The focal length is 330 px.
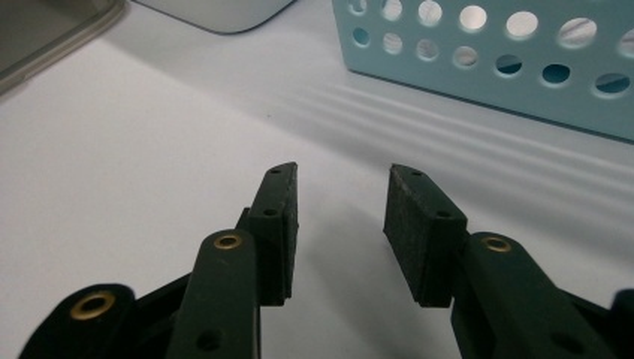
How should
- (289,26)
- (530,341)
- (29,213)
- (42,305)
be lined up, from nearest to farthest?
(530,341), (42,305), (29,213), (289,26)

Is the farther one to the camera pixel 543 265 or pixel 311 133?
pixel 311 133

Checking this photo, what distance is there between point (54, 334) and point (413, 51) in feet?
0.45

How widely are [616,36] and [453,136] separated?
0.05 metres

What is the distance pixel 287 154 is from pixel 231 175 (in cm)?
2.7

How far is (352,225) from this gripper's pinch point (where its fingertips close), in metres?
0.01

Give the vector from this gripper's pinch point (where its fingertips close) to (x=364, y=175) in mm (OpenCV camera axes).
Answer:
(10, -8, 17)

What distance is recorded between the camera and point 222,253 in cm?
6.4

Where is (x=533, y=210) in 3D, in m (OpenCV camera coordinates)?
(0.073, 0.010, 0.108)

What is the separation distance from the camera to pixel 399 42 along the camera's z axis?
0.443 feet

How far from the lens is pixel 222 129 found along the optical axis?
0.16 m

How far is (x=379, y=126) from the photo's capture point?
0.14m

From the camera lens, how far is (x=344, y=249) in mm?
114

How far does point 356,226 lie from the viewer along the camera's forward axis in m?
0.12

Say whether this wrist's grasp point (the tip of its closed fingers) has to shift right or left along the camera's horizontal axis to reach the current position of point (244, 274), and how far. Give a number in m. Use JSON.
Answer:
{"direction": "left", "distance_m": 0.022}

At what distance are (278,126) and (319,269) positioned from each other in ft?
0.24

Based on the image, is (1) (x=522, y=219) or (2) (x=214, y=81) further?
(2) (x=214, y=81)

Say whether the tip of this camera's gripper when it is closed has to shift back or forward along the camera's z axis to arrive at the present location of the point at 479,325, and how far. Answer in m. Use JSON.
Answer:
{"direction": "back", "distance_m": 0.051}

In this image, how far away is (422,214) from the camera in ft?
0.24

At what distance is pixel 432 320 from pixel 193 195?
4.14 inches

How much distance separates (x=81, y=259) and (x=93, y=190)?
3.6 centimetres

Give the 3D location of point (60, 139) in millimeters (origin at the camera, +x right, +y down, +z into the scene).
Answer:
(-146, -23, 183)

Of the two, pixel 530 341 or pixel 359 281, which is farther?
pixel 359 281

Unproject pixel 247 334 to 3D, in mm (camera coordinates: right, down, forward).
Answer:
(-10, 23, 47)

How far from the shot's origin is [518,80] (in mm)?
116

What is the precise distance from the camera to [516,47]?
107 mm

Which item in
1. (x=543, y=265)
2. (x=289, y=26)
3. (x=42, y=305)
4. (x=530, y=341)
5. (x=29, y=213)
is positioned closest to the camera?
(x=530, y=341)
